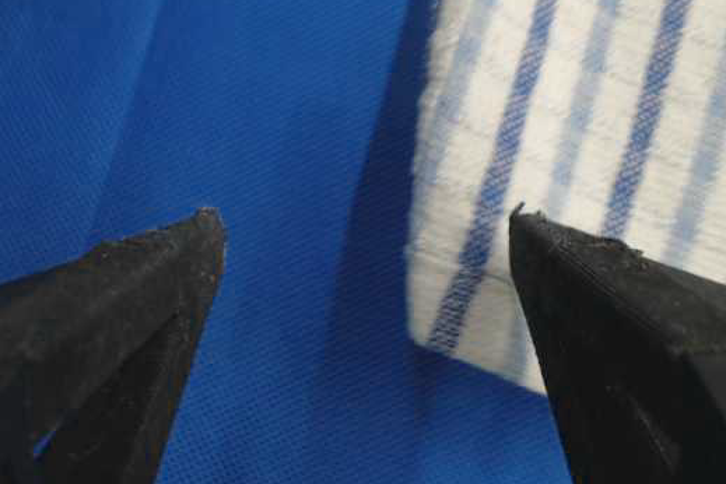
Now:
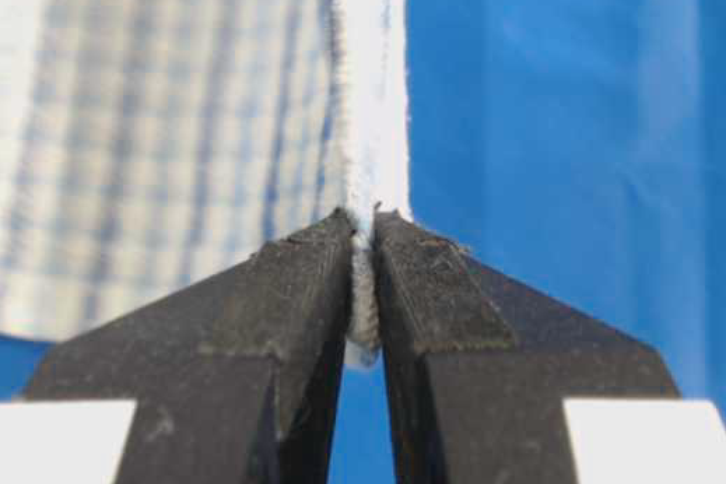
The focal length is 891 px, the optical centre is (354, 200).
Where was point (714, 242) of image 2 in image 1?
out of view
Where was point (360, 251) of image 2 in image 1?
moved
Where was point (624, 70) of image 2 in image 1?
out of view
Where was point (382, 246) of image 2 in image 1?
on the gripper
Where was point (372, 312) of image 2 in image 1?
moved
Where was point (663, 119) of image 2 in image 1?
out of view
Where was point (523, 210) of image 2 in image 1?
out of view
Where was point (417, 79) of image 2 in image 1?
out of view
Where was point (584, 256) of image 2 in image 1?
out of view
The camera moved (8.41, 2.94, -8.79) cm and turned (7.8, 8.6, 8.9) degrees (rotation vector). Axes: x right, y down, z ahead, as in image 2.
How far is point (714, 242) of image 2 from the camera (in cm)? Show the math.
Same point in image 1: out of view, so can't triangulate
Depth by eye ≈ 24.3 cm
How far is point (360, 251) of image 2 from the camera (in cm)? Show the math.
Same point in image 1: it moved, so can't triangulate
Depth by eye ≈ 13.8 cm
